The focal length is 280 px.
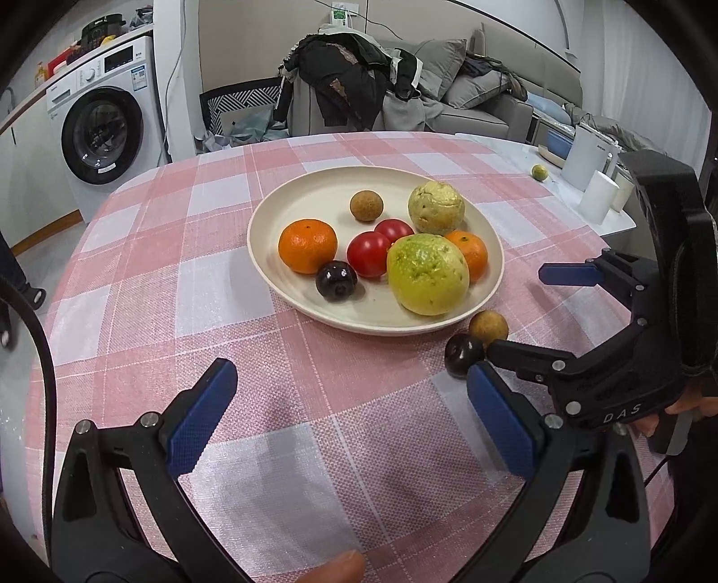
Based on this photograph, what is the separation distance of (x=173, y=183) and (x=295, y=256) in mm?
263

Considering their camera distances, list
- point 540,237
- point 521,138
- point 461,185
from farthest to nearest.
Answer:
1. point 521,138
2. point 461,185
3. point 540,237

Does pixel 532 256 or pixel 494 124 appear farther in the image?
pixel 494 124

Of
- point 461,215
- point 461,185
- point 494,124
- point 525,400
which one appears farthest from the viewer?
point 494,124

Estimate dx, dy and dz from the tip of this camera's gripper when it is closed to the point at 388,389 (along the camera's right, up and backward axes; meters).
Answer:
(0.021, -0.025, -0.012)

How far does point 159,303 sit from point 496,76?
178.2cm

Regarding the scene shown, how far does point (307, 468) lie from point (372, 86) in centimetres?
113.7

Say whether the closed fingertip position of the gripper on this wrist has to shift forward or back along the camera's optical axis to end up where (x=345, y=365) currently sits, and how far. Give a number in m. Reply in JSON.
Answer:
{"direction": "forward", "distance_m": 0.021}

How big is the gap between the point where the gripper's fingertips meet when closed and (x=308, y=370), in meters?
0.033

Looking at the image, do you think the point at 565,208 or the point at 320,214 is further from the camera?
the point at 565,208

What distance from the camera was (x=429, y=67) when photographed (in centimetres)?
109.8

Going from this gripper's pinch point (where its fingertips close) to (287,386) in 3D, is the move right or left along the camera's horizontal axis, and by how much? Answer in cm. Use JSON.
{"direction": "left", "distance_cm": 3.4}

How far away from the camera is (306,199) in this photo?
24.7 centimetres

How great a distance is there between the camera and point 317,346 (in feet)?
0.522

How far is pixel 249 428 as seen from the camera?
12.1 centimetres

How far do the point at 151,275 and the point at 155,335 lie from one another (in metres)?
0.064

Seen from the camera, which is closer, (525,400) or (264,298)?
(525,400)

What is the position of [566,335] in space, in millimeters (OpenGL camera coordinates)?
(172, -44, -168)

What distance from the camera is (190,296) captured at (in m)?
0.177

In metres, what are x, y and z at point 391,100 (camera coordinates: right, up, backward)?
(0.172, 0.760, -0.972)

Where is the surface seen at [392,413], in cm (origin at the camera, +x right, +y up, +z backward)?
(2.2, -7.0, -13.3)

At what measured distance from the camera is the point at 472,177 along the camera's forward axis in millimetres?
343

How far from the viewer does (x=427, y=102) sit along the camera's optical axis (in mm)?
1048

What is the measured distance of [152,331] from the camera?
0.501 ft

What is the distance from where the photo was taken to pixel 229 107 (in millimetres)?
1302

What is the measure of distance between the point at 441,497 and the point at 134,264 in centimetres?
28.7

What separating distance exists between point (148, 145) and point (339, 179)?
1.187m
